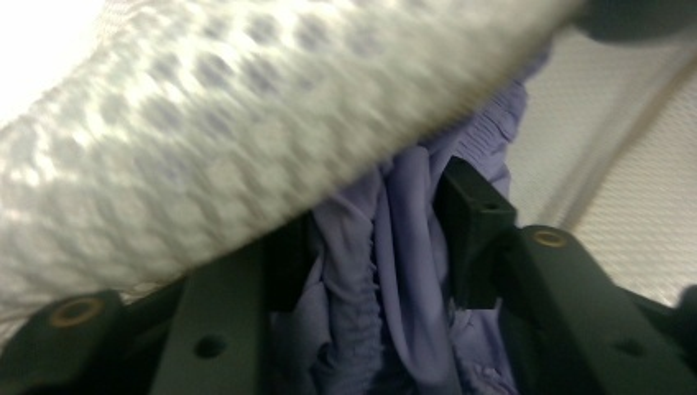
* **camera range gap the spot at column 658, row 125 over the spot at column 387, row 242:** 0.07 meters
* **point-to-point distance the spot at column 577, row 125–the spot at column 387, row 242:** 0.13 meters
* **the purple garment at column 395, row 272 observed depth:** 0.09 meters
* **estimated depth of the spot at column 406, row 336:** 0.09 meters
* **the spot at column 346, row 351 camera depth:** 0.09 meters
